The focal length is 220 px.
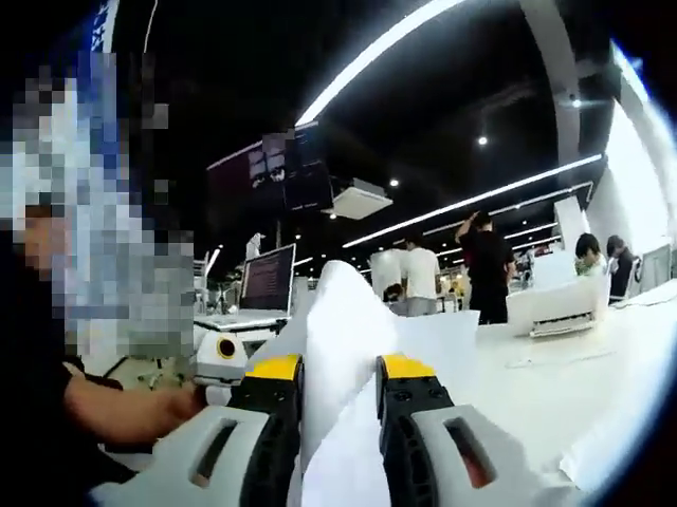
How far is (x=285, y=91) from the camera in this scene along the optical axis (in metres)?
1.828

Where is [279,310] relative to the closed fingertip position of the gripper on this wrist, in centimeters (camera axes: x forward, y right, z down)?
(56.8, -20.4, 11.6)

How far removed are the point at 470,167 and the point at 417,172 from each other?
3.063ft

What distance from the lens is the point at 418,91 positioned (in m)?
1.810

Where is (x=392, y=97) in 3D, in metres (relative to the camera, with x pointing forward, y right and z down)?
(1.937, 0.591, -1.754)

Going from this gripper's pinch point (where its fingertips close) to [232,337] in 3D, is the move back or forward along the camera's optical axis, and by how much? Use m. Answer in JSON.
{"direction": "forward", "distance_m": 0.122}

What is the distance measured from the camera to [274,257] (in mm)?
783

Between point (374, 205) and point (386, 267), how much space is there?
2.481m

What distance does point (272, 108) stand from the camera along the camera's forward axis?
2.019m

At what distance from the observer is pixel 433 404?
2.47 inches

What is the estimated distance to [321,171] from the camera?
740 mm

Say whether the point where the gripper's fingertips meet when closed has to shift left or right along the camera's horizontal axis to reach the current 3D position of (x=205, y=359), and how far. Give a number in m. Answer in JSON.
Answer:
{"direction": "left", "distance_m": 0.164}

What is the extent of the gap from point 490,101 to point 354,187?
228.2 centimetres

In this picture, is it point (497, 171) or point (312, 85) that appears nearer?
point (312, 85)

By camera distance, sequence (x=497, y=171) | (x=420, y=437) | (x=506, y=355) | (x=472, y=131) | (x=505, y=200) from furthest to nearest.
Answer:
(x=505, y=200) > (x=497, y=171) > (x=472, y=131) > (x=506, y=355) > (x=420, y=437)

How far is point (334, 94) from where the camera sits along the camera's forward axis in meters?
1.485

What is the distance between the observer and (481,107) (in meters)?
1.818

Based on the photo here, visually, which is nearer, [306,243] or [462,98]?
[462,98]

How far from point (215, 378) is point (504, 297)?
78.84 inches

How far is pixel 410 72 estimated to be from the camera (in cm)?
157.5

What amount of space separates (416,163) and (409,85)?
142.8 centimetres

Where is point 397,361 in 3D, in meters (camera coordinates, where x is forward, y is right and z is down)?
(0.097, 0.028, 0.050)

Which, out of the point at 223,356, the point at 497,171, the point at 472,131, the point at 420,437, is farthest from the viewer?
the point at 497,171

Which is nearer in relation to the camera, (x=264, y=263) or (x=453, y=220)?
(x=264, y=263)

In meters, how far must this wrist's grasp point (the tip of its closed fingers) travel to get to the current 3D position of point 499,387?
0.365

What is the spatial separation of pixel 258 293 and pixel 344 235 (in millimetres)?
4703

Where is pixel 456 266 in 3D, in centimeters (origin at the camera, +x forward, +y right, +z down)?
(506.2, 294.7, 23.4)
